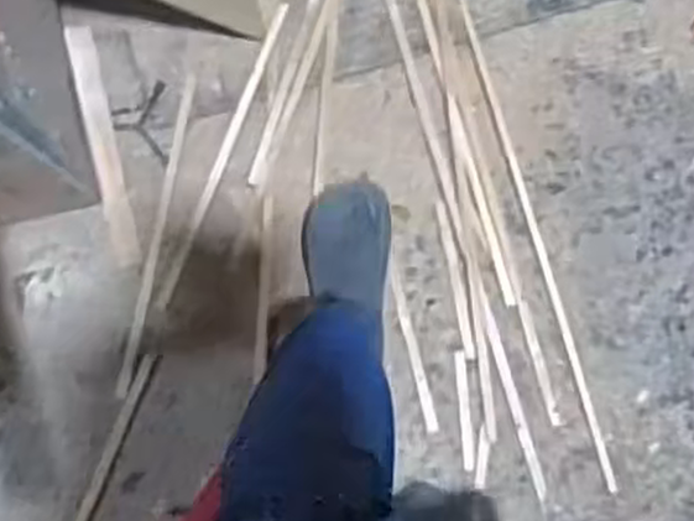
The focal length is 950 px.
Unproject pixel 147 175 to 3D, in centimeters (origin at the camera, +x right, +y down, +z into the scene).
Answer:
(-29.1, -12.5, 138.6)

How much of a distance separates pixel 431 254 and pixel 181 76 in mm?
456

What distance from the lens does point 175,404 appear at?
138.7 cm

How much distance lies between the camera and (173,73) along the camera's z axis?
1397 mm

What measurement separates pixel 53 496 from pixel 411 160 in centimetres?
69.9

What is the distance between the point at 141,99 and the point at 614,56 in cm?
72.5

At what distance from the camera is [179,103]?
1.396m

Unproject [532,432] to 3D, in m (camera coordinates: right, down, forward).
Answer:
(0.265, 0.243, 1.393)

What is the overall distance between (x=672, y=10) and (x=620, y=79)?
13.7cm

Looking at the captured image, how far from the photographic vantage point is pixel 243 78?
1.435 m

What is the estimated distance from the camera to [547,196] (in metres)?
1.449

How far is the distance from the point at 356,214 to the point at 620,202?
0.442 m

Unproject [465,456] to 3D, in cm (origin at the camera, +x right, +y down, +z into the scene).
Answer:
(16.9, 27.5, 138.8)

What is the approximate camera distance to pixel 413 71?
141.5cm

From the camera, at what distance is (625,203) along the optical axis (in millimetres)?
1448

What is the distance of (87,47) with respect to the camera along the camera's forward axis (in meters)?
1.313

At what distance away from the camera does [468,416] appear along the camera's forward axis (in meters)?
1.393

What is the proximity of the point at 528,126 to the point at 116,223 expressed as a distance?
63.5 cm
